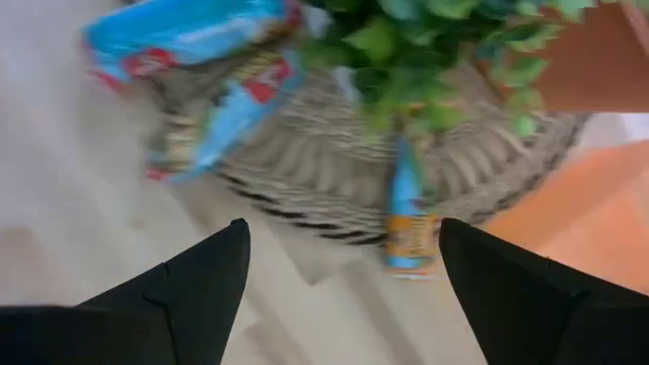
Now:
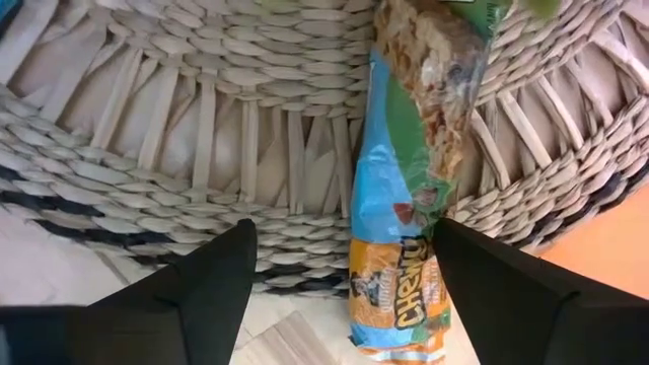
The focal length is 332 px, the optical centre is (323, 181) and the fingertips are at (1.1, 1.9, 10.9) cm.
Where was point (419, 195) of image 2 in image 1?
[421, 195]
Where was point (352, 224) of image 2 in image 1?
[390, 209]
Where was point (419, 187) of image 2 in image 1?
[421, 191]
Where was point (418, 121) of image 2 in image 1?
[420, 166]
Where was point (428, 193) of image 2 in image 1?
[425, 194]
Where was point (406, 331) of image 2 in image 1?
[412, 260]
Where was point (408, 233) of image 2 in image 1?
[415, 213]
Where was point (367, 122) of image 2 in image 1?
[398, 165]
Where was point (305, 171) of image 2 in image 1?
[367, 185]
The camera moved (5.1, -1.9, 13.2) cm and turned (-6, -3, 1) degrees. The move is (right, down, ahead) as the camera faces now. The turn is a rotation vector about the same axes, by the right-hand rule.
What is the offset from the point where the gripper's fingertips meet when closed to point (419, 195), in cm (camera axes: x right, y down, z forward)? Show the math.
Same point in image 1: (421, 195)
Lens distortion: small
Corrected for the turn = (421, 195) rotated by (6, 3, -1) degrees = (440, 158)
Parallax in y = 158 - 195 = -37 px
Pixels from centre = 158 - 181 = -23 px
Depth = (focal length * move down - pixels from centre * move ahead) / parallax = (332 * (-1.9) - (-23) * 13.2) / (-37) = (-630.8 - (-303.6)) / (-37) = -327.2 / (-37) = 8.8 cm
Right of the camera = (x - centre x) * depth / focal length = (419 - 323) * 8.8 / 332 = 2.5 cm
Down from the camera = (y - centre y) * depth / focal length = (195 - 181) * 8.8 / 332 = 0.4 cm
Offset = (right, down, depth) - fingertips = (2.5, 0.4, 8.8) - (1.1, 1.9, 10.9) = (1.4, -1.5, -2.1) cm
Would the fingertips close on that exact spot? no
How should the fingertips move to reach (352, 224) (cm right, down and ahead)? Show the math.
Same point in image 1: (390, 209)
Lens distortion: small
Corrected for the turn = (390, 209) rotated by (6, 3, -1) degrees = (408, 173)
Parallax in x = 408 - 352 = 56 px
Pixels from centre = 408 - 323 = 85 px
Depth = (focal length * move right - pixels from centre * move ahead) / parallax = (332 * 5.1 - 85 * 13.2) / 56 = (1693.2 - 1122) / 56 = 571.2 / 56 = 10.2 cm
Right of the camera = (x - centre x) * depth / focal length = (352 - 323) * 10.2 / 332 = 0.9 cm
Down from the camera = (y - centre y) * depth / focal length = (224 - 181) * 10.2 / 332 = 1.3 cm
Offset = (right, down, depth) - fingertips = (0.9, 1.3, 10.2) - (1.1, 1.9, 10.9) = (-0.2, -0.6, -0.7) cm
Would the fingertips close on that exact spot? yes
